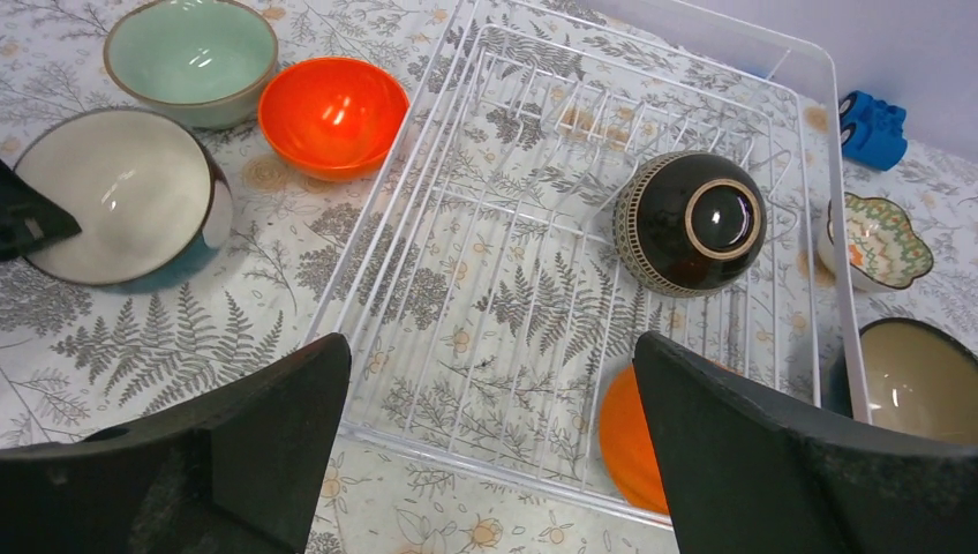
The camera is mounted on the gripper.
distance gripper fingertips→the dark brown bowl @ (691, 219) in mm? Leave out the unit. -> 229
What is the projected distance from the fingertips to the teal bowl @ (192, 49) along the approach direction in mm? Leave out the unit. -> 337
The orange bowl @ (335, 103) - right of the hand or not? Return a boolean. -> false
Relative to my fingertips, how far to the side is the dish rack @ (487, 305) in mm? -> left 4
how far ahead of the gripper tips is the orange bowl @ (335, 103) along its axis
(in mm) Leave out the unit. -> 290
